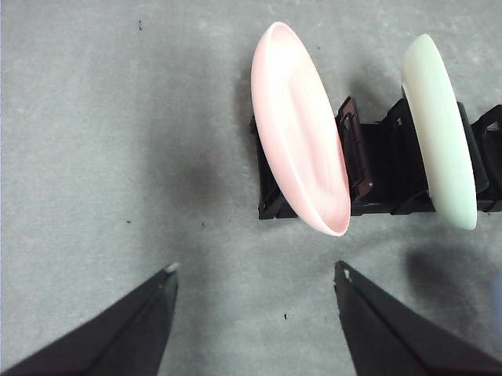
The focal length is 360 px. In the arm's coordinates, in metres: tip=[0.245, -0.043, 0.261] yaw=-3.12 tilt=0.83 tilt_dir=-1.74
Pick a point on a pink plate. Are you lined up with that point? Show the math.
Pink plate: at (293, 113)
Spot straight below the gripper: (207, 330)
Offset right in the picture ≈ 0.068 m
Offset up in the picture ≈ 0.196 m
Picture right, in the arm's axes = (cos(yaw), sin(yaw)) = (cos(-3.12), sin(-3.12)) = (-1.000, -0.022)
Picture up, in the arm's axes = (-sin(yaw), cos(yaw)) = (0.022, -1.000)
Move = offset right × picture right + offset up × picture up = 0.068 × (-1.000, -0.022) + 0.196 × (0.022, -1.000) = (-0.064, -0.197) m
New position = tip + move = (0.245, -0.043) + (-0.064, -0.197) = (0.181, -0.240) m
Distance to move = √((-0.064)² + (-0.197)²) = 0.207 m
Lined up (within 0.02 m)? 0.207 ≥ 0.02, so no
